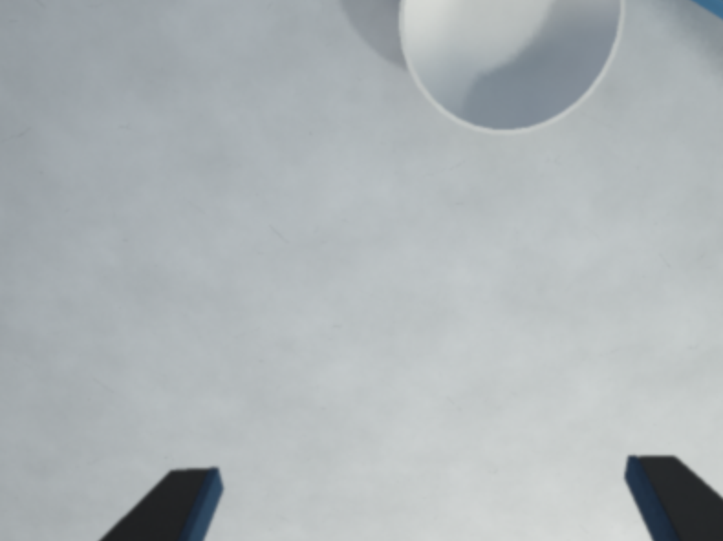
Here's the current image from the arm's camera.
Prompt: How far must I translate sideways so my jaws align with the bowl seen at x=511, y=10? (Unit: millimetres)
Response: My estimate is 62 mm right.

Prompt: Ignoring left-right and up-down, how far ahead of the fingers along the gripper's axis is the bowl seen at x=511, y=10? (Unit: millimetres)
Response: 301 mm or so.

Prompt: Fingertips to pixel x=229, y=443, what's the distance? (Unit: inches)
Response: Pixel x=229, y=443 is 17.3 in away.

